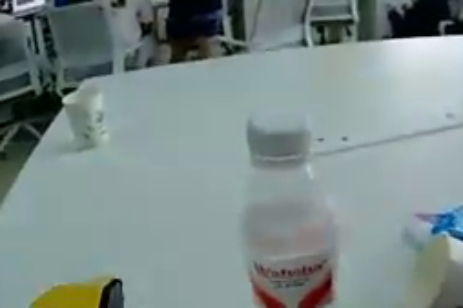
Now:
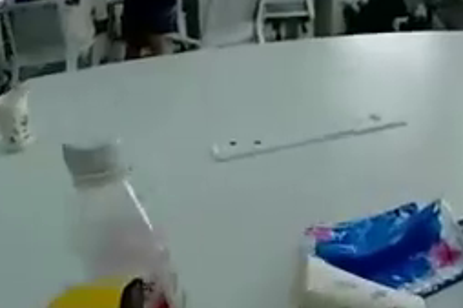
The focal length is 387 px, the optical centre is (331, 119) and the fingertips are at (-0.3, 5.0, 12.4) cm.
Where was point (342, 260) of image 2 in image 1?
[462, 238]
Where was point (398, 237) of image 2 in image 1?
out of view
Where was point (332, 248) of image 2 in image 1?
[445, 230]
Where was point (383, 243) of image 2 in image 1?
out of view
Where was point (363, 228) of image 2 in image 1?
[462, 215]
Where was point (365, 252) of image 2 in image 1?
out of view
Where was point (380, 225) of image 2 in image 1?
out of view
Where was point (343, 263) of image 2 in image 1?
out of view
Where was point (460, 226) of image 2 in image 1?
out of view
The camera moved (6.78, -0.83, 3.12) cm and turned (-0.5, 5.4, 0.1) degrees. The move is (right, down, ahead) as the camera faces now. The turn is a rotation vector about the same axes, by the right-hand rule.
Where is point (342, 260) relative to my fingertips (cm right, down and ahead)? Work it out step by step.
In image 1: (462, 238)
Lens distortion: too large to triangulate
Depth ≈ 29.0 cm
Right of the camera ≈ 0.9 cm
Down from the camera ≈ 11.1 cm
Offset = (right, down, depth) - fingertips = (0.9, 11.1, 29.0) - (-0.3, 5.0, 12.4) = (1.2, 6.1, 16.6) cm
Between the fingers? no
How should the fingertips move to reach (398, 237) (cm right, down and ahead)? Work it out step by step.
In image 1: out of view, so can't triangulate
Depth ≈ 32.0 cm
Right of the camera ≈ 5.8 cm
Down from the camera ≈ 10.2 cm
Offset = (right, down, depth) - fingertips = (5.8, 10.2, 32.0) - (-0.3, 5.0, 12.4) = (6.1, 5.2, 19.6) cm
Between the fingers? no
